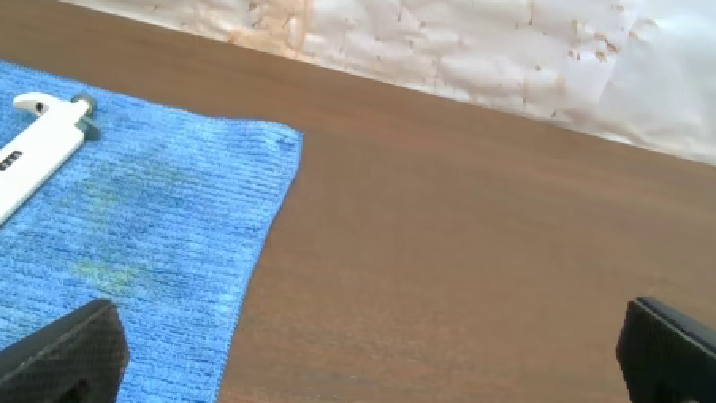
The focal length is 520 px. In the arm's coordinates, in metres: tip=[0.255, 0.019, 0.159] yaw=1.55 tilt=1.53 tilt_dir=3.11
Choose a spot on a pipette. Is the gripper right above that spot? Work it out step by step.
Pipette: at (15, 164)
Going straight down, the gripper lands: below the image
Error right in the image ≈ -0.203 m
Error up in the image ≈ 0.196 m
Image right, in the arm's axes = (cos(yaw), sin(yaw)) = (cos(1.55), sin(1.55)) = (0.021, 1.000)
Image up, in the arm's axes = (-sin(yaw), cos(yaw)) = (-1.000, 0.021)
Move = error right × image right + error up × image up = -0.203 × (0.021, 1.000) + 0.196 × (-1.000, 0.021) = (-0.200, -0.199) m
New position = tip + move = (0.255, 0.019) + (-0.200, -0.199) = (0.055, -0.180) m
Distance to move = √((-0.200)² + (-0.199)²) = 0.282 m
Lined up (within 0.02 m)? 0.282 ≥ 0.02, so no
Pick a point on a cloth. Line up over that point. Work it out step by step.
Cloth: at (165, 235)
Going straight down, the gripper lands: below the image
Error right in the image ≈ -0.101 m
Error up in the image ≈ 0.185 m
Image right, in the arm's axes = (cos(yaw), sin(yaw)) = (cos(1.55), sin(1.55)) = (0.021, 1.000)
Image up, in the arm's axes = (-sin(yaw), cos(yaw)) = (-1.000, 0.021)
Move = error right × image right + error up × image up = -0.101 × (0.021, 1.000) + 0.185 × (-1.000, 0.021) = (-0.187, -0.097) m
New position = tip + move = (0.255, 0.019) + (-0.187, -0.097) = (0.068, -0.078) m
Distance to move = √((-0.187)² + (-0.097)²) = 0.211 m
Lined up already (within 0.02 m)? 0.211 ≥ 0.02, so no
